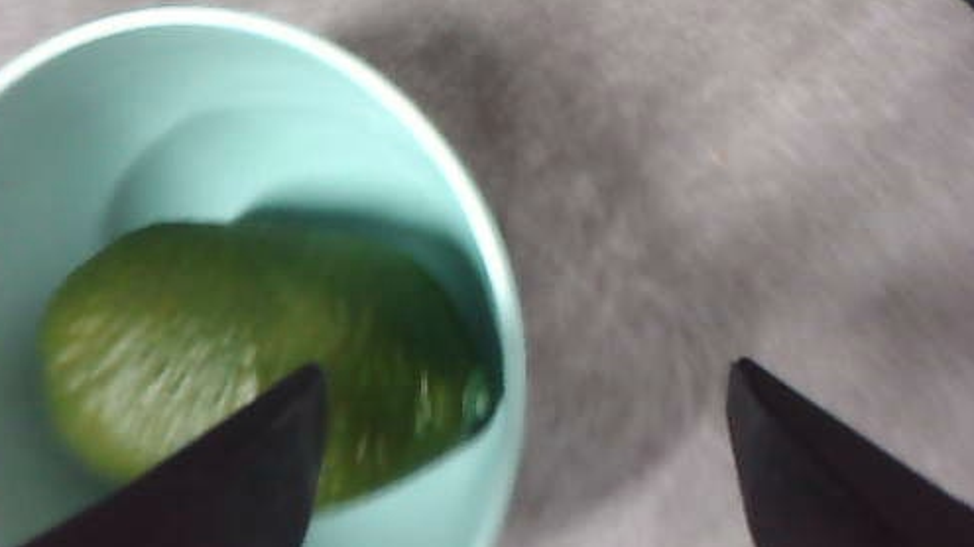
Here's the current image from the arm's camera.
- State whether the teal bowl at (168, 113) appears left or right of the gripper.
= left
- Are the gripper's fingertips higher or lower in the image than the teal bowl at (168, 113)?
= lower
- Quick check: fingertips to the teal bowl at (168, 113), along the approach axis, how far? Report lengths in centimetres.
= 6.7
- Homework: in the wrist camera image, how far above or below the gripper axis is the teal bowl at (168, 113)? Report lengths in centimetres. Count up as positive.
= 2.0
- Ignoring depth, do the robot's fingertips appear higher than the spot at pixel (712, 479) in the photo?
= yes
